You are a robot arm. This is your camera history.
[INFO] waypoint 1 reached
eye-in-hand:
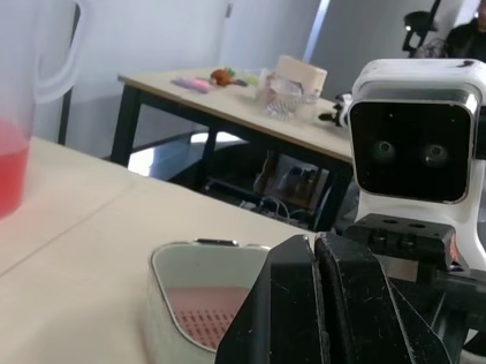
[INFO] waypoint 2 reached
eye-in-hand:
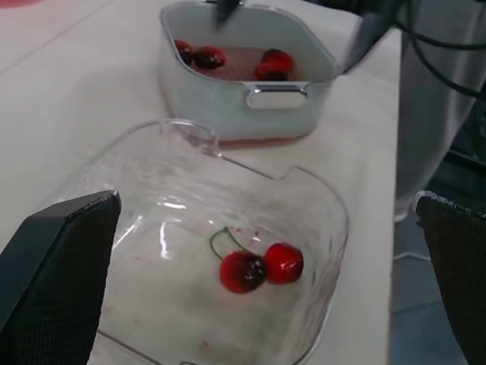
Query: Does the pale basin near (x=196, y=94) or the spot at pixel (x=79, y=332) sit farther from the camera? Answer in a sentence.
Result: That's the pale basin near (x=196, y=94).
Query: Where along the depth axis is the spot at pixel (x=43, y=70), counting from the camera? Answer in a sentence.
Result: It's 45.1 centimetres away.
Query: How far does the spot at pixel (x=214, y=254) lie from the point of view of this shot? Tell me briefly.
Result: 32.8 centimetres, roughly.
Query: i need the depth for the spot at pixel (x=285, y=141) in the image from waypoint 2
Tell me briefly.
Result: Depth: 44.1 centimetres.
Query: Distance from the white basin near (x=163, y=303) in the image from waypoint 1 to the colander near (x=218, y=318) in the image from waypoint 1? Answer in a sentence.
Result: It's about 8.9 centimetres.
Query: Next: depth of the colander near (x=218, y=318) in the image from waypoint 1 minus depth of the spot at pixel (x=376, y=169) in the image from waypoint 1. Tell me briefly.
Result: About 23.6 centimetres.
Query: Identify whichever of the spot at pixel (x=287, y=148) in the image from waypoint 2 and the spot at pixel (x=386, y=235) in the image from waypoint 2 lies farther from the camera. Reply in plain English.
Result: Looks like the spot at pixel (x=287, y=148) in the image from waypoint 2.
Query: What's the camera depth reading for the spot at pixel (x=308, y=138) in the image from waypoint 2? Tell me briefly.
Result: 45.9 centimetres or so.
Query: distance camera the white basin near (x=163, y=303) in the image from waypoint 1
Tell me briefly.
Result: Close to 33.0 centimetres.
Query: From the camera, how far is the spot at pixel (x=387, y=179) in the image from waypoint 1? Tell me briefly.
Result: Depth: 16.8 centimetres.
